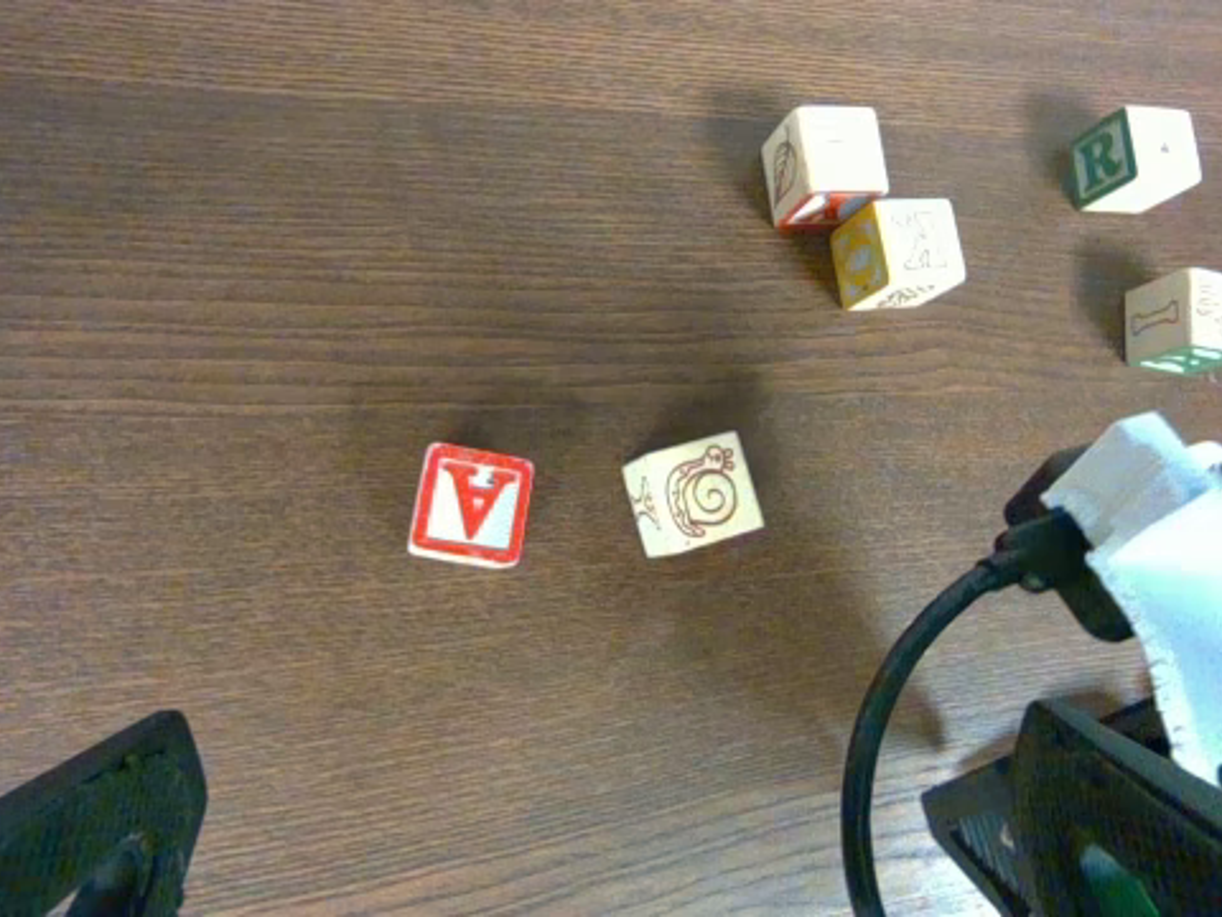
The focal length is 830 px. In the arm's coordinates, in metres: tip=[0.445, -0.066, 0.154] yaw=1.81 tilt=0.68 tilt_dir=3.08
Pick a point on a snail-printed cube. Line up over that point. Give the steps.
Snail-printed cube: at (688, 482)
Going straight down, the gripper lands at: (481, 669)
Gap right in the picture ≈ 0.055 m
Gap up in the picture ≈ 0.054 m
Picture right, in the arm's axes = (cos(yaw), sin(yaw)) = (cos(1.81), sin(1.81)) = (-0.237, 0.972)
Picture up, in the arm's axes = (-sin(yaw), cos(yaw)) = (-0.972, -0.237)
Move = gap right · picture right + gap up · picture up = 0.055 · (-0.237, 0.972) + 0.054 · (-0.972, -0.237) = (-0.066, 0.041) m
New position = tip + move = (0.445, -0.066) + (-0.066, 0.041) = (0.379, -0.025) m
Distance to move = √((-0.066)² + 0.041²) = 0.078 m
Lined up before the move (within 0.02 m)? 0.078 ≥ 0.02, so no
